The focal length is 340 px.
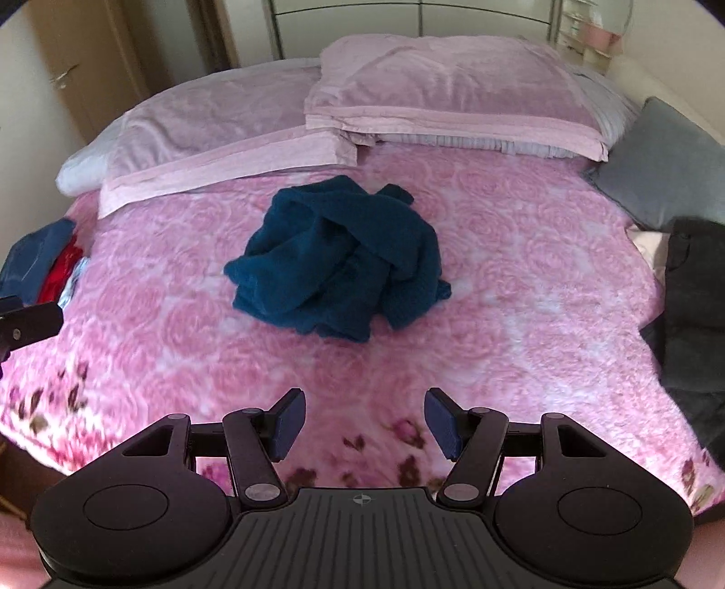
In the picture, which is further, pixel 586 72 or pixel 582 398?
pixel 586 72

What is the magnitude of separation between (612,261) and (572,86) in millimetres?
479

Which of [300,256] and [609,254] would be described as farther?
[609,254]

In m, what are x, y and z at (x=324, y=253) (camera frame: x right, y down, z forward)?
(-0.054, -0.086, 0.470)

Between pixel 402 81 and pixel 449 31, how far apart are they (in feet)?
4.894

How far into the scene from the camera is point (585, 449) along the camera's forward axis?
68 mm

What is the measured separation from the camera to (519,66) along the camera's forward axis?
62.7cm

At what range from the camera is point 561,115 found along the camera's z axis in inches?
23.95

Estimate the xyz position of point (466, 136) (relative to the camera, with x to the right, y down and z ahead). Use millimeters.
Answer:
(250, -433, 716)

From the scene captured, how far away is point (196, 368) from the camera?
0.494 metres

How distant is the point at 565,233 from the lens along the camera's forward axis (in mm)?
608

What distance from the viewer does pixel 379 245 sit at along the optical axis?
47.6 centimetres

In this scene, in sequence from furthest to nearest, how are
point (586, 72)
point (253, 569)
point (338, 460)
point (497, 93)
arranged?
point (586, 72) → point (497, 93) → point (338, 460) → point (253, 569)

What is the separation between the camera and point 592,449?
0.066 meters

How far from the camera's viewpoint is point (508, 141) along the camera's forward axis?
0.716m

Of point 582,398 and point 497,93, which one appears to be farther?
point 497,93

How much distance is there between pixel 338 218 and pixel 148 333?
0.407 m

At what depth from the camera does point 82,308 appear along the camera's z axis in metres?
0.578

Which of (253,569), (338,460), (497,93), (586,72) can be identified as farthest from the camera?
(586,72)

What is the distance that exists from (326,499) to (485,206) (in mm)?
704

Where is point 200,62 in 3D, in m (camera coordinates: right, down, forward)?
(-1.600, -2.478, 2.344)

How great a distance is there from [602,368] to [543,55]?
33.05 inches

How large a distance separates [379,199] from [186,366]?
0.402 metres
